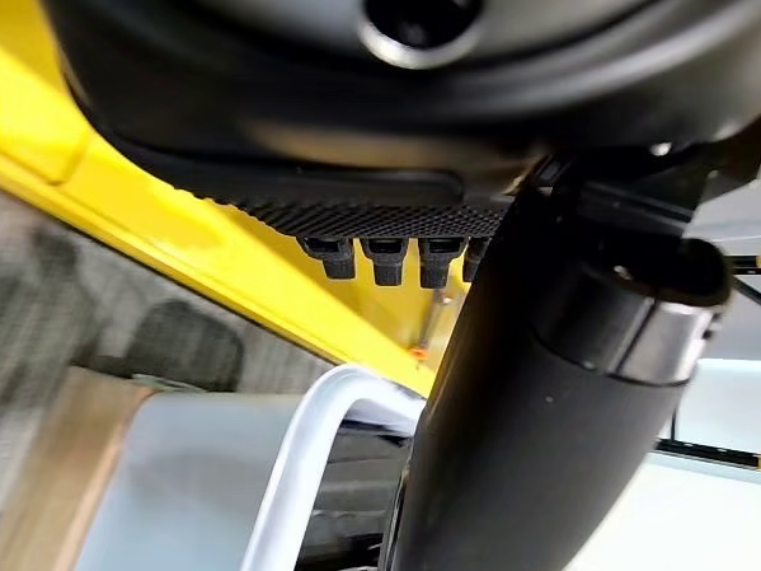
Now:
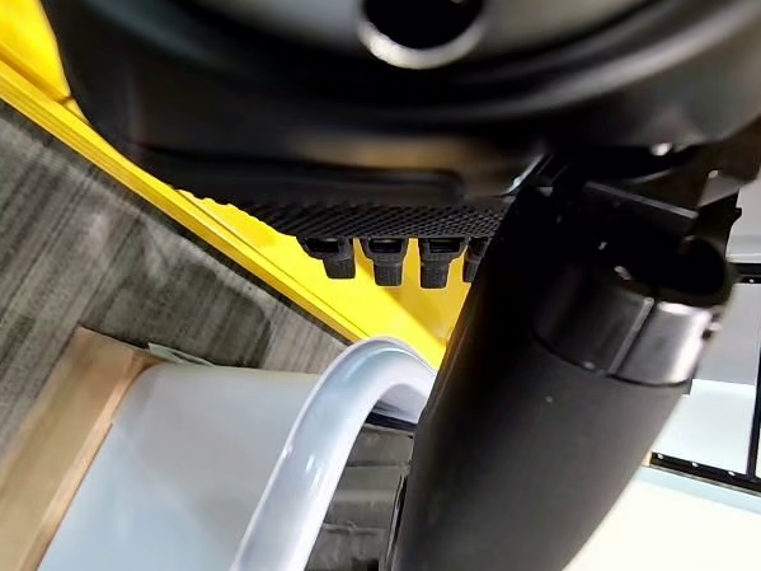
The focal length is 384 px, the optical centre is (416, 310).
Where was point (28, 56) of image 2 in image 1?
[21, 150]
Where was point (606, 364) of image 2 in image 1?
on the gripper
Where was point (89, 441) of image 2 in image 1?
[99, 468]
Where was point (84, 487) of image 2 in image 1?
[101, 507]
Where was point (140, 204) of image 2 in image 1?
[114, 248]
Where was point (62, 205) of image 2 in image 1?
[43, 258]
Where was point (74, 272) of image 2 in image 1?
[60, 317]
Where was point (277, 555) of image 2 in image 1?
[286, 532]
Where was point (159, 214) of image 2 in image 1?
[132, 255]
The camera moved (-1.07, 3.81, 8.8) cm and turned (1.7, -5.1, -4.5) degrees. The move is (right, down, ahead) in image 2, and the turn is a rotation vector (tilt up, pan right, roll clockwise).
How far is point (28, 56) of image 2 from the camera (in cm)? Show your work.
Match in image 1: (21, 150)
Lens distortion: too large to triangulate
Depth by eye ≈ 29.7 cm
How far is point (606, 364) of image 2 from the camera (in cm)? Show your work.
Match in image 1: it moves with the camera, so can't triangulate
Depth by eye ≈ 6.1 cm
